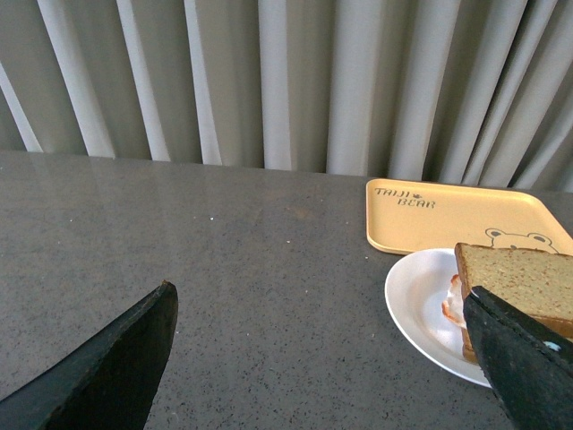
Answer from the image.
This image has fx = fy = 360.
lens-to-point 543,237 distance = 0.541 meters.
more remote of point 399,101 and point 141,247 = Point 399,101.
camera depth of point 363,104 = 0.640 meters.
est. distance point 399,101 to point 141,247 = 0.516 meters.
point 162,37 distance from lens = 0.644 meters.
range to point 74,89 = 0.701 meters.
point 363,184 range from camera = 0.702 meters.
